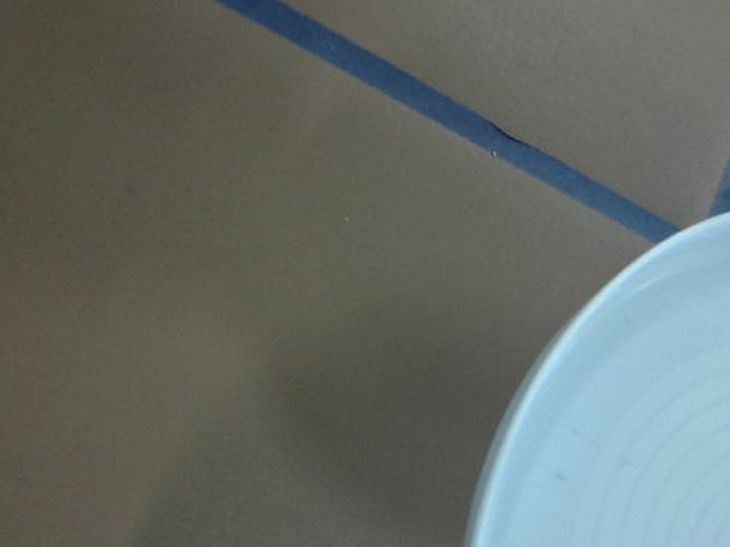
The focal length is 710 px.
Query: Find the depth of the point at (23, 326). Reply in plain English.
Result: I'd estimate 21.1 centimeters.
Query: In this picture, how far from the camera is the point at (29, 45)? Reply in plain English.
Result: Depth: 20.3 centimeters.
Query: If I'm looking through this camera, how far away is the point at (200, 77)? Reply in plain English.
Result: I'd estimate 21.7 centimeters.
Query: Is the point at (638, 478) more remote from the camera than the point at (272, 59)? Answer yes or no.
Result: No
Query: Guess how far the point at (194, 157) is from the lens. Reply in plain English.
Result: Its depth is about 21.8 centimeters.
